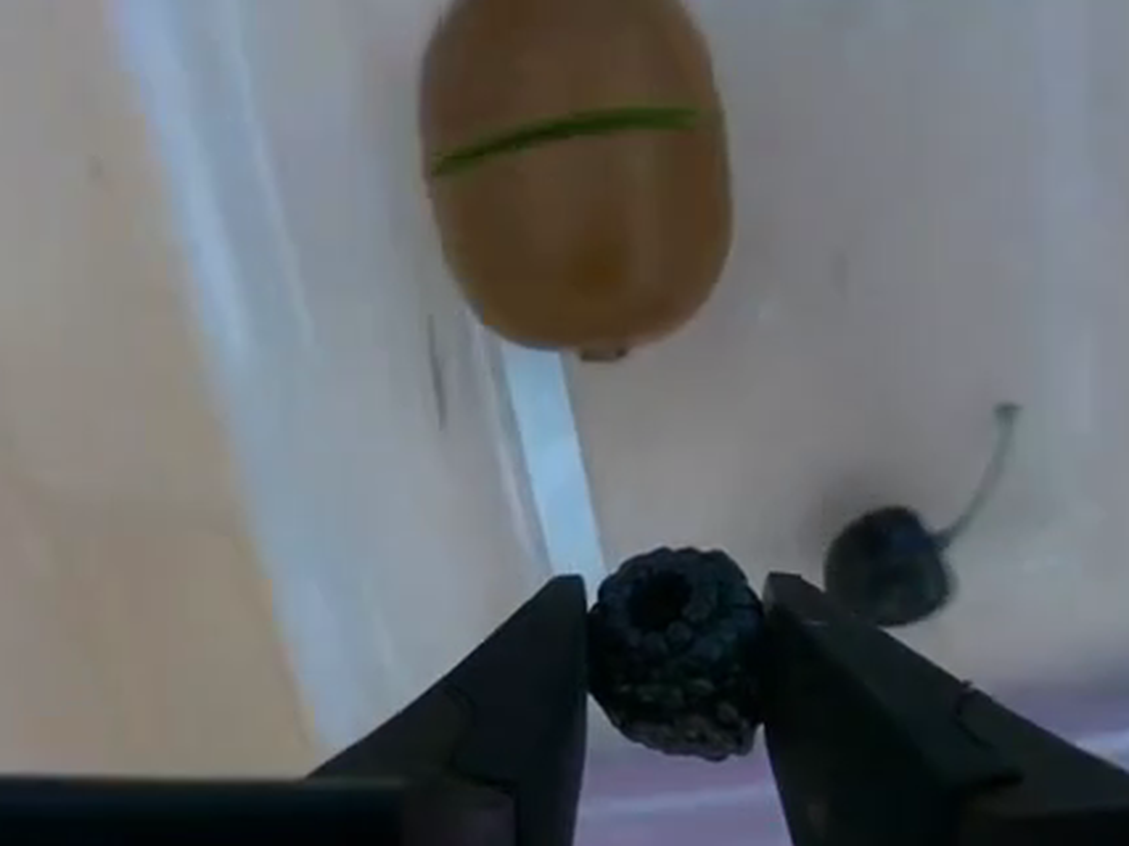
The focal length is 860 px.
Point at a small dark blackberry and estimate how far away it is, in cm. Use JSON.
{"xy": [678, 612], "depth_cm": 10.0}
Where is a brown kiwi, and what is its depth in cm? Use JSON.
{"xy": [572, 104], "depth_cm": 12.8}
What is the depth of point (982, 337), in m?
0.177
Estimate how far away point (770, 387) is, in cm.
18.2
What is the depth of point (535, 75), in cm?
12.8
